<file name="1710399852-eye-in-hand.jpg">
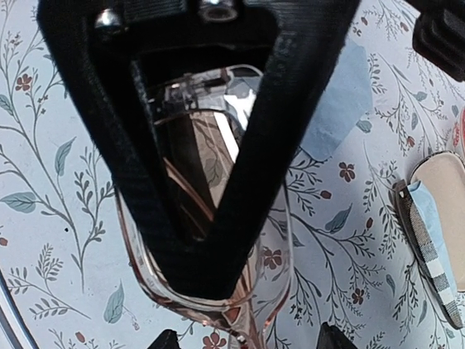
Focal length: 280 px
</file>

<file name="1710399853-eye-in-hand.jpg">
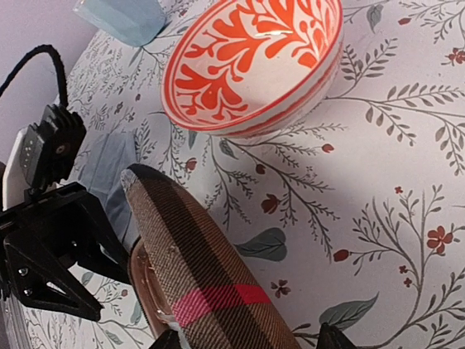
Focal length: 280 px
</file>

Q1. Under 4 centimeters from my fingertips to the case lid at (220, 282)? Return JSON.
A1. {"value": true}

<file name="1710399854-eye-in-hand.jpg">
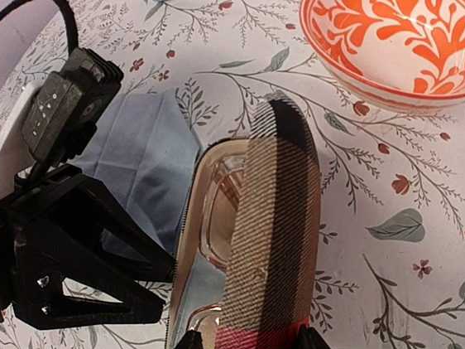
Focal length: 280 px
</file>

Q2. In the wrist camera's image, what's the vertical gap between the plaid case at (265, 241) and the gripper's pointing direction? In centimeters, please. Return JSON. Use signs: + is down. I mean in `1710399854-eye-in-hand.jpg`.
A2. {"down_cm": -4.3}

